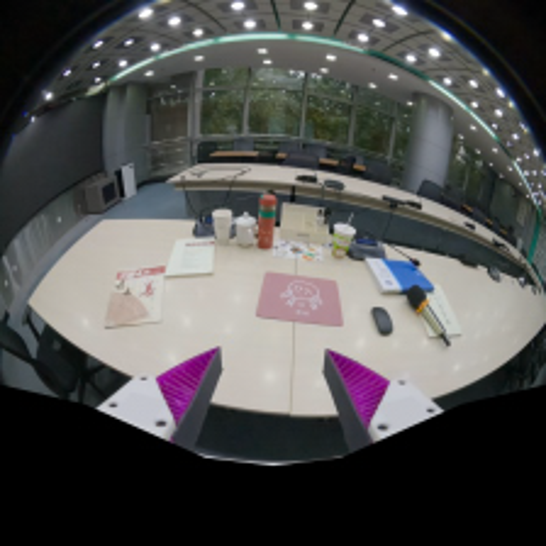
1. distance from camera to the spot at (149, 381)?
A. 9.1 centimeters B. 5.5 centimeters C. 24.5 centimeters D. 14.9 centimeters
A
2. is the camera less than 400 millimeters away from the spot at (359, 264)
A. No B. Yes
A
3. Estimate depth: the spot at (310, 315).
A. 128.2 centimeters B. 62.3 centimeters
B
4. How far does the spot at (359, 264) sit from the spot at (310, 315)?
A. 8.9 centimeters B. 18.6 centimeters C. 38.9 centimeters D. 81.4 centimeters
C
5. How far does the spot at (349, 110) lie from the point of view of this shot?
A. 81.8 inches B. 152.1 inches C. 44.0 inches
B
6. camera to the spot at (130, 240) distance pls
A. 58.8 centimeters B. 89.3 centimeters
B
